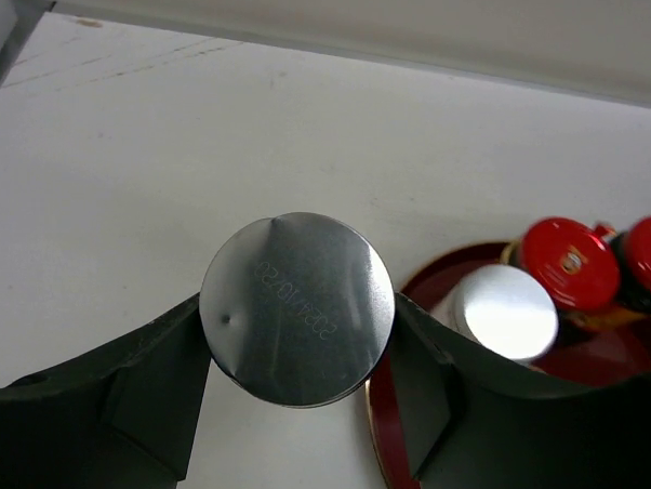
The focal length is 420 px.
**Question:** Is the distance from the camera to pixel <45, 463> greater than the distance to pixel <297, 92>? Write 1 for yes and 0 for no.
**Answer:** 0

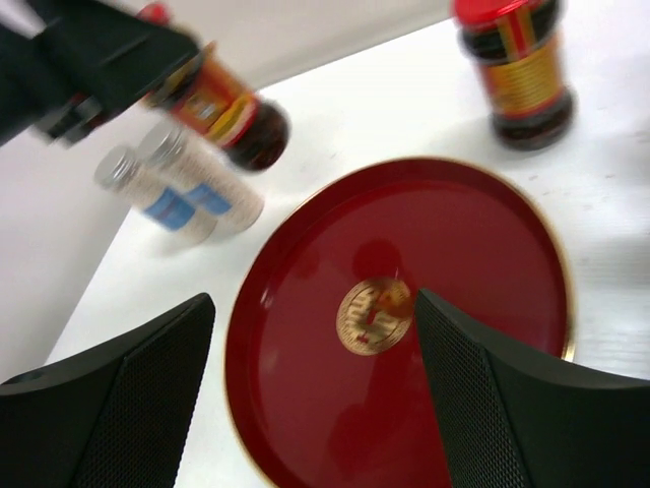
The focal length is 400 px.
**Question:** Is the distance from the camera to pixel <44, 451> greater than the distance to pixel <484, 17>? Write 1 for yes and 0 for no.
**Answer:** 0

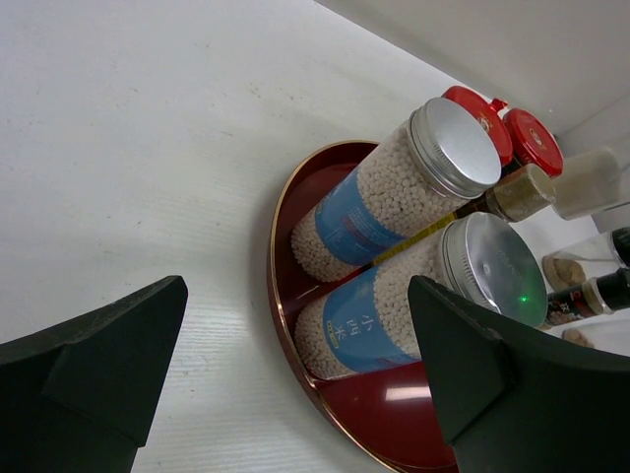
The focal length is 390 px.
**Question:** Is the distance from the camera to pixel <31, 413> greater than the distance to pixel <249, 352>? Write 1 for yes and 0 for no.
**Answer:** 0

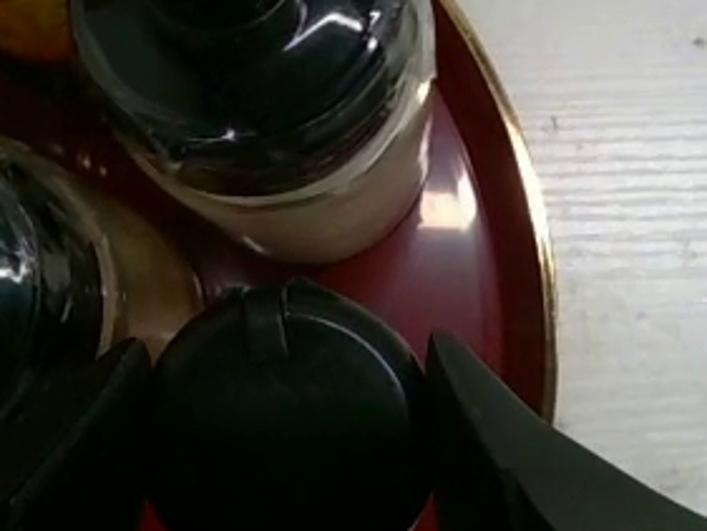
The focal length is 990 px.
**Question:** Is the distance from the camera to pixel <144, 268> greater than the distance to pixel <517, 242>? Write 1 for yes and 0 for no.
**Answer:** 0

